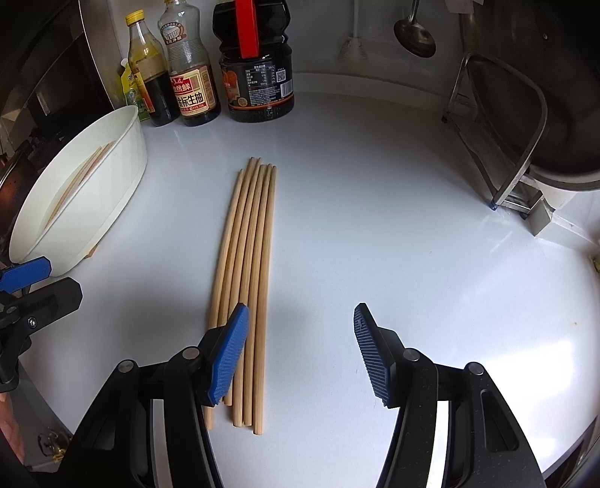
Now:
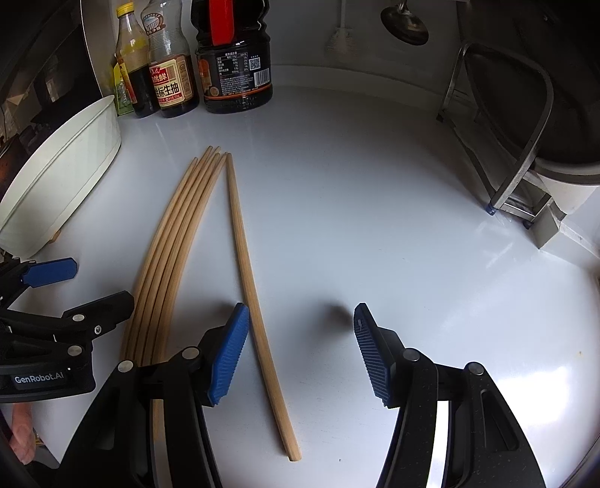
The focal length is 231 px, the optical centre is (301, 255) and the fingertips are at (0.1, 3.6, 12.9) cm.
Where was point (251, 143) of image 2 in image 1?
[276, 151]
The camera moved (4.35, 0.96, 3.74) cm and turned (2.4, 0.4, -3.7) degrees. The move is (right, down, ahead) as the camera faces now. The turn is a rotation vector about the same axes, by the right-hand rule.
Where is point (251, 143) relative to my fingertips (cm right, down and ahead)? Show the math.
Match in image 1: (276, 151)
Lens distortion: too large to triangulate
Depth by eye ≈ 21.6 cm
Right of the camera ≈ -5.2 cm
Down from the camera ≈ -11.7 cm
Offset = (right, down, depth) - fingertips = (-5.2, -11.7, 21.6) - (0.1, 3.6, 12.9) = (-5.3, -15.3, 8.7) cm
Would the fingertips close on that exact spot? no
